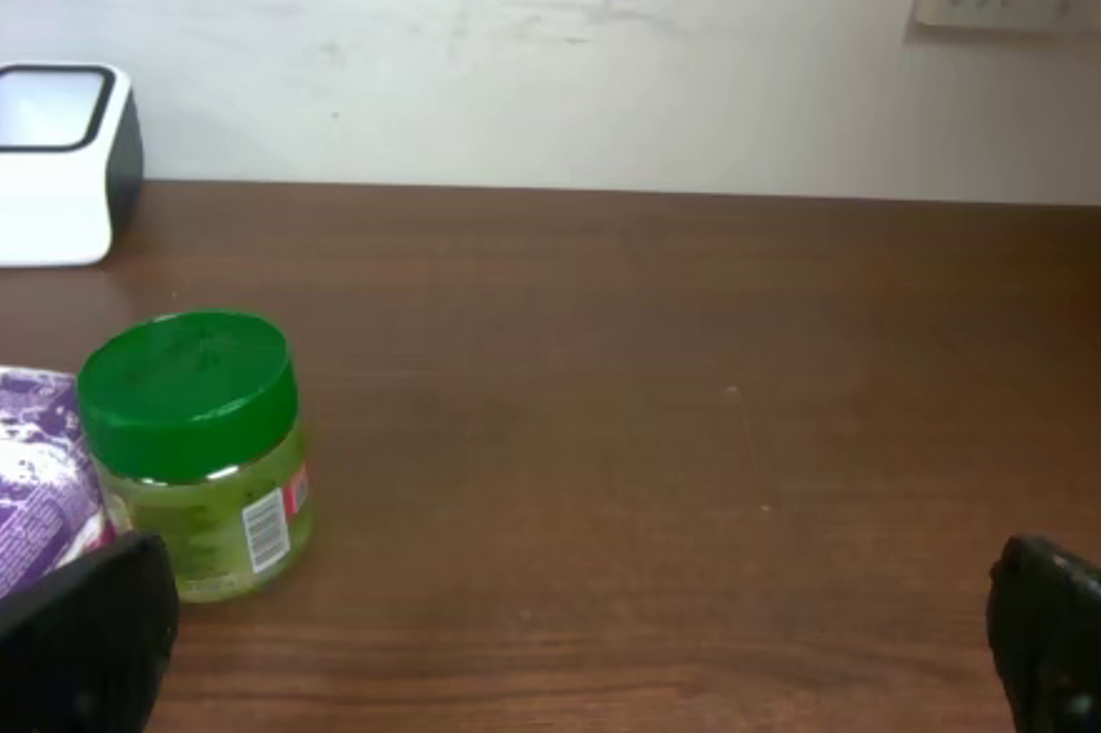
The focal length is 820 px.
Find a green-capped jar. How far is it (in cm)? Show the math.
Pixel: (188, 384)
Edges: (172, 315), (228, 597)
Apparent size = sqrt((228 - 172)^2 + (597 - 315)^2) = 288 px
Physical size ≈ 10.0 cm
Distance from the camera = focal length * physical size / apparent size = 820 * 10.0 / 288 = 28.5 cm
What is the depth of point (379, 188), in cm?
61.8
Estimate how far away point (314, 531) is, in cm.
31.6
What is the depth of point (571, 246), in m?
0.556
